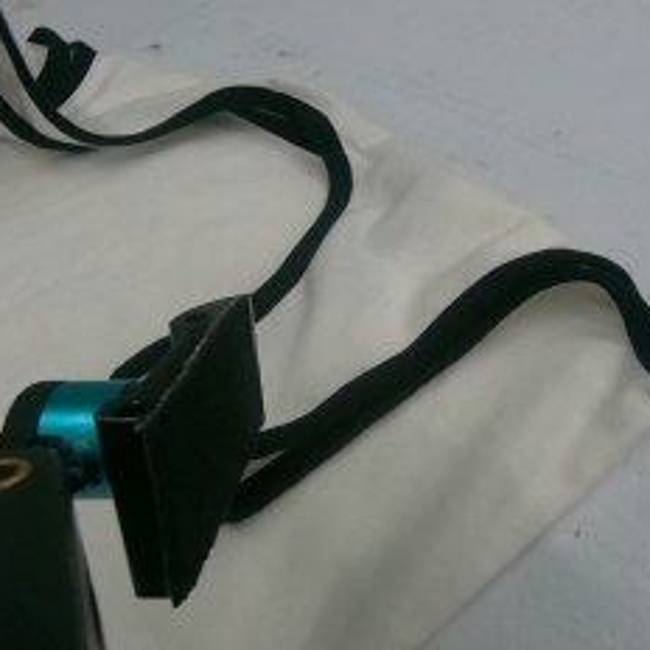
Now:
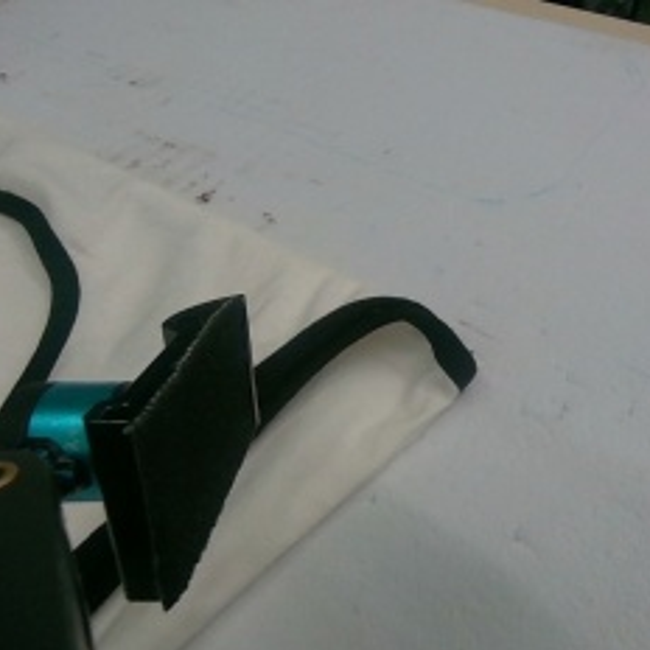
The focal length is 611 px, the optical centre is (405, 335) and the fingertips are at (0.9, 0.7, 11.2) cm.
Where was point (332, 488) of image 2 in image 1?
[533, 515]
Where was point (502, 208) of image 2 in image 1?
out of view
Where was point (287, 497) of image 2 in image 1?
[489, 522]
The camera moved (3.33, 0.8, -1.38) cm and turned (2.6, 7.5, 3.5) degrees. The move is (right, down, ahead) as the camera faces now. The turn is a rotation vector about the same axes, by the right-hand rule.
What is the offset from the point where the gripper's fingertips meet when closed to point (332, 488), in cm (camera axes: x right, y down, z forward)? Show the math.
Match in image 1: (533, 515)
Lens distortion: small
Corrected for the turn = (533, 515) rotated by (-2.6, -7.5, -3.5) degrees = (464, 536)
Disparity in x = 464 - 332 = 132 px
Pixels from centre = 464 - 405 = 59 px
Depth = (focal length * move right - pixels from centre * move ahead) / disparity = (611 * 3.33 - 59 * (-1.38)) / 132 = (2034.63 - (-81.42)) / 132 = 2116.05 / 132 = 16.0 cm
Right of the camera = (x - centre x) * depth / focal length = (332 - 405) * 16.0 / 611 = -1.9 cm
Down from the camera = (y - centre y) * depth / focal length = (488 - 335) * 16.0 / 611 = 4.0 cm
Offset = (right, down, depth) - fingertips = (-1.9, 4.0, 16.0) - (0.9, 0.7, 11.2) = (-2.8, 3.3, 4.8) cm
Is that point where the fingertips would close? no
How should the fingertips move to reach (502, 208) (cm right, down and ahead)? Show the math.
Match in image 1: out of view, so can't triangulate
Estimated depth: about 24.9 cm
Right of the camera = (x - centre x) * depth / focal length = (502 - 405) * 24.9 / 611 = 4.0 cm
Down from the camera = (y - centre y) * depth / focal length = (208 - 335) * 24.9 / 611 = -5.2 cm
Offset = (right, down, depth) - fingertips = (4.0, -5.2, 24.9) - (0.9, 0.7, 11.2) = (3.1, -5.9, 13.7) cm
Is that point where the fingertips would close? no
